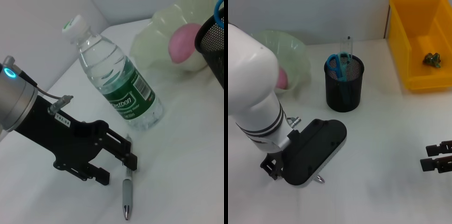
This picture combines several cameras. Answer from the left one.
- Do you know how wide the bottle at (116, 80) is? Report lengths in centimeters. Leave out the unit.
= 5.9
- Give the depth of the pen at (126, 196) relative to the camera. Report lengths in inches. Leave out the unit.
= 15.3
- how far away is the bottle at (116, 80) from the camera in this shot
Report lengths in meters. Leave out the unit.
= 0.420
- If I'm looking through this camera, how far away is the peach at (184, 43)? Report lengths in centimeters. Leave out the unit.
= 46.1
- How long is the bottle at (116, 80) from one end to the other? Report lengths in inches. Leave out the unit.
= 7.1
